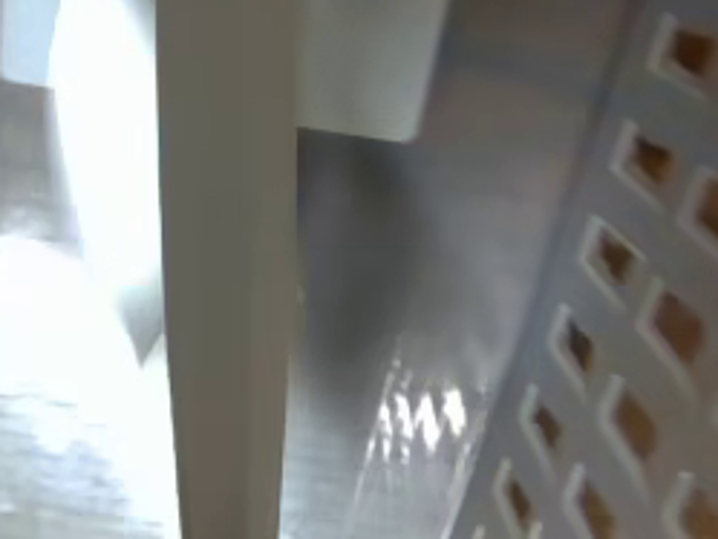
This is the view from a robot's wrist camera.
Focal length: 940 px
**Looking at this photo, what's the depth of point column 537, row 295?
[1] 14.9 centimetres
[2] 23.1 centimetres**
1

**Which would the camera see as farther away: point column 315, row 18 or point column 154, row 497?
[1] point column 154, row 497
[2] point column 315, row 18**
1

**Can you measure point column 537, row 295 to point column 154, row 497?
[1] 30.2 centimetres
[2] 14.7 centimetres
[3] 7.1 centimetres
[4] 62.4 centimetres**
3

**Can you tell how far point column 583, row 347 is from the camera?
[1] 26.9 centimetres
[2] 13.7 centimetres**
2

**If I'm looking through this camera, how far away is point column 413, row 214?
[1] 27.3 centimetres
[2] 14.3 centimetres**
2

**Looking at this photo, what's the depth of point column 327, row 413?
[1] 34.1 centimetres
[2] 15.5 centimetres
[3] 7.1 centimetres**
2

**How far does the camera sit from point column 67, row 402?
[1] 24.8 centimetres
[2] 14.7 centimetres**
2

